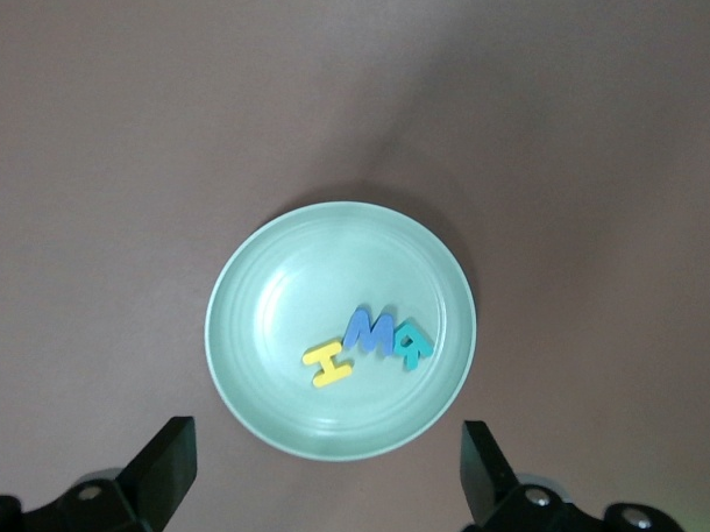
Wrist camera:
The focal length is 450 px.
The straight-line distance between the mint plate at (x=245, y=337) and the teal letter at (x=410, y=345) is 127 millimetres.
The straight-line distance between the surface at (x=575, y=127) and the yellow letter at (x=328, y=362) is 259 millimetres.
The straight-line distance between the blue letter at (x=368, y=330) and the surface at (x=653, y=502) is 321 millimetres.
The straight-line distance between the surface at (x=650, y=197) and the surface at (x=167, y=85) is 373 millimetres.
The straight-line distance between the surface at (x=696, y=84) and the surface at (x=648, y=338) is 203 millimetres.
